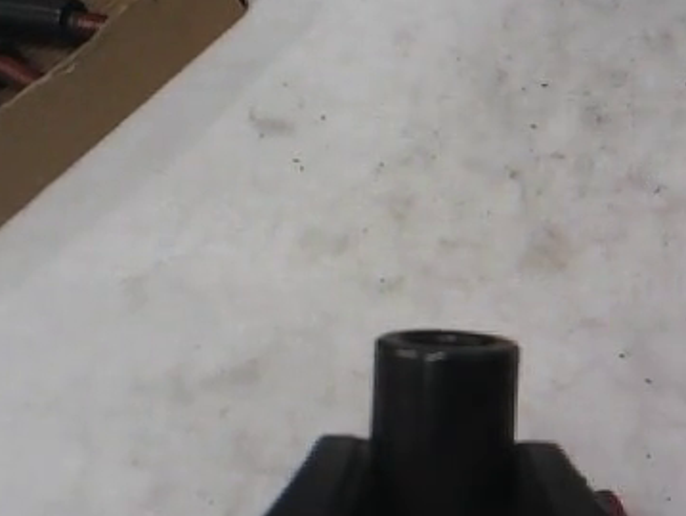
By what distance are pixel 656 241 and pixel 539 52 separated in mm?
88

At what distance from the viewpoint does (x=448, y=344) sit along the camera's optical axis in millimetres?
116

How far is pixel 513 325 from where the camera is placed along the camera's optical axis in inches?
10.32

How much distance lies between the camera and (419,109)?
31.7cm

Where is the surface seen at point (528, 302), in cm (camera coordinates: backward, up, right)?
(-26.5, -1.3, 5.3)

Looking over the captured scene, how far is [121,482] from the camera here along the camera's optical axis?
0.858ft

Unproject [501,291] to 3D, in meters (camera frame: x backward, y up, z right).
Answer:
(-0.269, -0.010, 0.046)

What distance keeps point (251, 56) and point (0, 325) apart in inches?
5.00

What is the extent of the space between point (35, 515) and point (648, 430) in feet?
0.54

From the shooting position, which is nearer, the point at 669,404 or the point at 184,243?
the point at 669,404

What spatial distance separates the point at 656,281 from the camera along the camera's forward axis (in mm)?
260

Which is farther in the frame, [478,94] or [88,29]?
[88,29]

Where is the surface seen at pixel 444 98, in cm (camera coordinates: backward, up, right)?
(-31.7, 5.4, 3.4)

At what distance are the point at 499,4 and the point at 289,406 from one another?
168 millimetres

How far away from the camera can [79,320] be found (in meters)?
0.30

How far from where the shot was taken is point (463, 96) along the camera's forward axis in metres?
0.32

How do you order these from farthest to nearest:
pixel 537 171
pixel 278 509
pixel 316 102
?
1. pixel 316 102
2. pixel 537 171
3. pixel 278 509

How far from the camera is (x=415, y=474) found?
11.1cm

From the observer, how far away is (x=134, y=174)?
12.83 inches

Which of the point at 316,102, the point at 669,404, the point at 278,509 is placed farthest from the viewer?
the point at 316,102

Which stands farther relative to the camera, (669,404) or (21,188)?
(21,188)

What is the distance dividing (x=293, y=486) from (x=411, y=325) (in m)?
0.17
